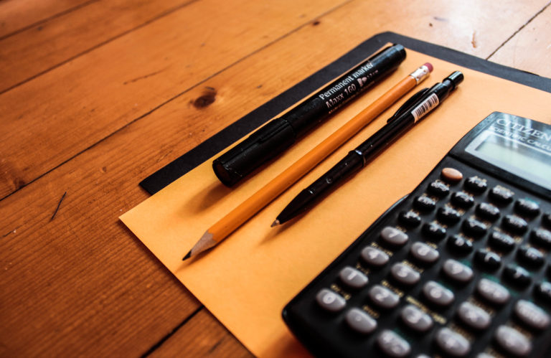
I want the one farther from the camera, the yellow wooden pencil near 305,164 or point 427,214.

yellow wooden pencil near 305,164

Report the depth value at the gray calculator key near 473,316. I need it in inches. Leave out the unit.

7.6

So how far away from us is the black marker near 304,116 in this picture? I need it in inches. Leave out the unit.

11.1

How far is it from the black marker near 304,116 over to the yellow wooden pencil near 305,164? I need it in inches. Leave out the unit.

1.2

